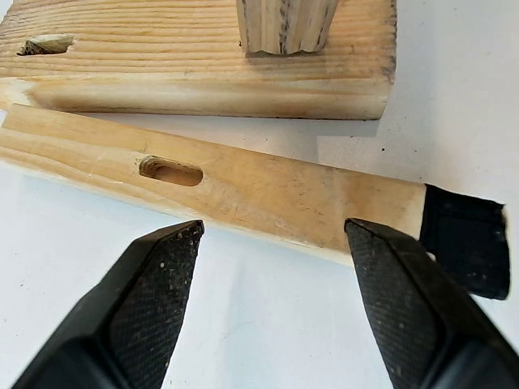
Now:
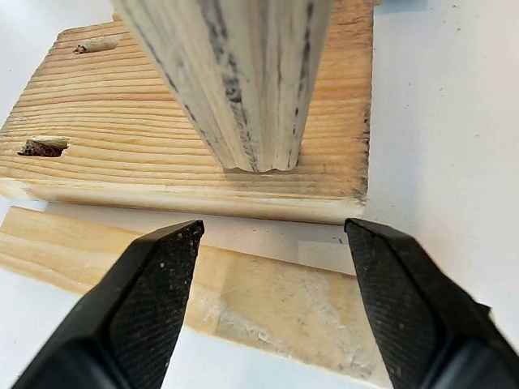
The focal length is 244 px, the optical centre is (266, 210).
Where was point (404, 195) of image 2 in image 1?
[414, 115]
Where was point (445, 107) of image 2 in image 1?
[456, 35]
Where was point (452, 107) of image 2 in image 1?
[463, 35]
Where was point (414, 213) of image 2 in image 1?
[424, 131]
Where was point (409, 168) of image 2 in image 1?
[420, 90]
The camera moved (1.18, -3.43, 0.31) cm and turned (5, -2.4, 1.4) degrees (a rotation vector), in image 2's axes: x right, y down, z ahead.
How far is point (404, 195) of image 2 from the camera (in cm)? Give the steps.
Match in image 1: (414, 115)
Lens distortion: small
With the camera's turn undone = (414, 115) rotated by (-5, 2.4, -1.4) degrees = (421, 133)
Disparity in y = 133 - 195 = -62 px
Pixels from centre = 133 - 210 = -77 px
Depth = (focal length × move down - pixels from centre × move ahead) / disparity = (244 × (-3.43) - (-77) × 0.31) / (-62) = (-836.92 - (-23.87)) / (-62) = -813.05 / (-62) = 13.1 cm
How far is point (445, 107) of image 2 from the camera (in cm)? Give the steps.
Match in image 1: (456, 35)
Lens distortion: small
With the camera's turn undone = (456, 35) rotated by (-5, 2.4, -1.4) degrees = (457, 56)
Disparity in y = 56 - 107 = -51 px
Pixels from centre = 56 - 210 = -154 px
Depth = (focal length × move down - pixels from centre × move ahead) / disparity = (244 × (-3.43) - (-154) × 0.31) / (-51) = (-836.92 - (-47.74)) / (-51) = -789.18 / (-51) = 15.5 cm
